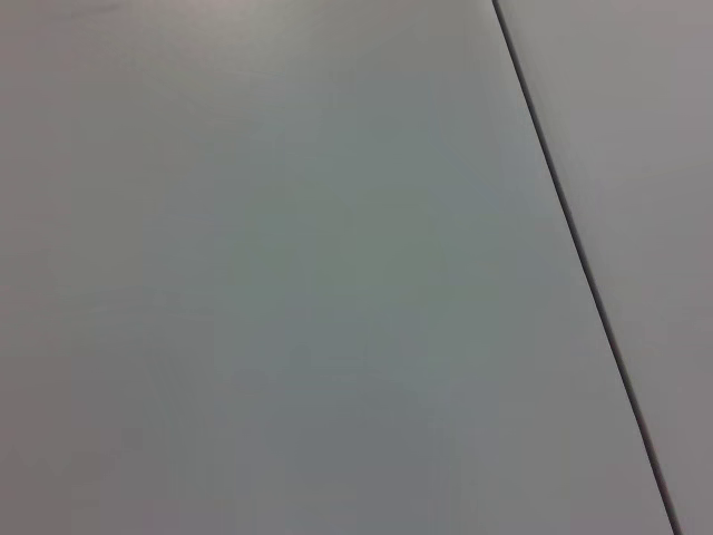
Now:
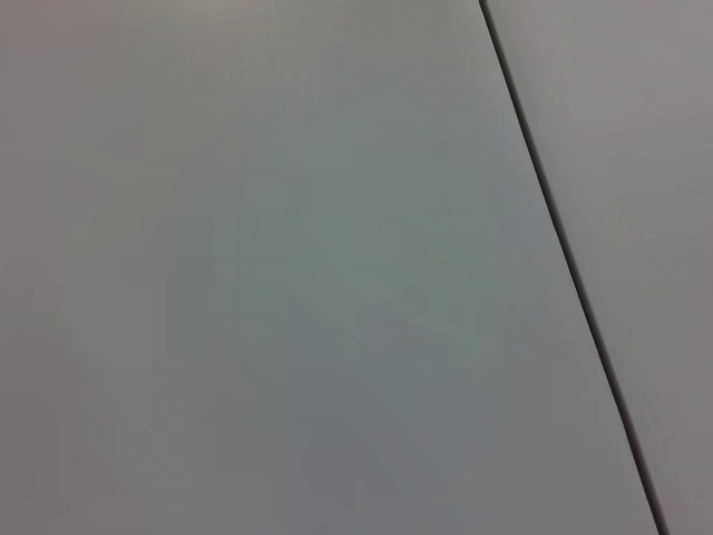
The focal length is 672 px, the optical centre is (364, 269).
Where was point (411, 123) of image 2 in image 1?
[466, 185]
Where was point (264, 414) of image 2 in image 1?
[345, 415]
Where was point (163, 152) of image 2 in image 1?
[263, 200]
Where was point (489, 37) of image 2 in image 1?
[530, 119]
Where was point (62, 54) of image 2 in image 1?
[180, 117]
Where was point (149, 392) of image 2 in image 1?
[251, 394]
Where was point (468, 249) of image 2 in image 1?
[513, 288]
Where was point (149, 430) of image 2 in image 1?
[251, 425]
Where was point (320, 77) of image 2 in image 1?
[391, 145]
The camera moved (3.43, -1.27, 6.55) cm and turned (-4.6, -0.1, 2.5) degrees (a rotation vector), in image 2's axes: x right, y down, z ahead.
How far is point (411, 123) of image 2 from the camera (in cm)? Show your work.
Same point in image 1: (466, 185)
Lens distortion: small
Corrected for the turn = (466, 185) rotated by (4.6, 0.1, -2.5) degrees = (464, 125)
Disparity in x = 464 - 411 = 53 px
Pixels from centre = 464 - 364 = 100 px
Depth = (focal length · move right - pixels from centre · move ahead) / disparity = (672 · 3.43 - 100 · 6.55) / 53 = (2304.96 - 655) / 53 = 1649.96 / 53 = 31.1 cm
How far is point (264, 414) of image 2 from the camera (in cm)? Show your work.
Same point in image 1: (345, 415)
Lens distortion: small
Corrected for the turn = (345, 415) rotated by (4.6, 0.1, -2.5) degrees = (352, 360)
Disparity in x = 352 - 264 = 88 px
Pixels from centre = 352 - 364 = -12 px
Depth = (focal length · move right - pixels from centre · move ahead) / disparity = (672 · 3.43 - (-12) · 6.55) / 88 = (2304.96 - (-78.6)) / 88 = 2383.56 / 88 = 27.1 cm
